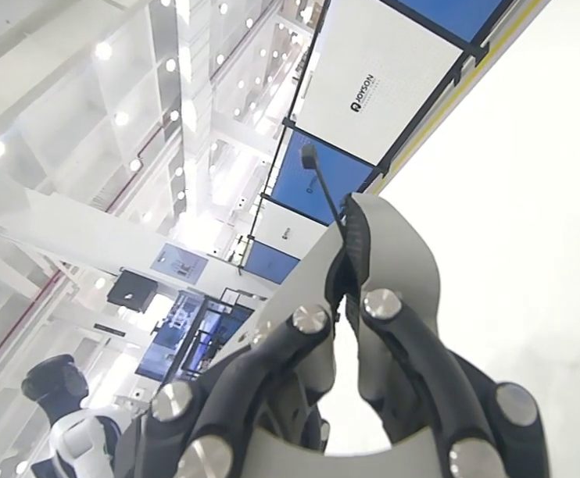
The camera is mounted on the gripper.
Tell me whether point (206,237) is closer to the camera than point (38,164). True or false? false
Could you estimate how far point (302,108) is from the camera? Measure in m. ~2.91 m
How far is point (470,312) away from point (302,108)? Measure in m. ~2.89 m
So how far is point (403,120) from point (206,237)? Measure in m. ~5.31 m
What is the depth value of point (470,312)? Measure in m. ~0.26 m
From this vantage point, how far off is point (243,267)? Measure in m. ~5.48 m
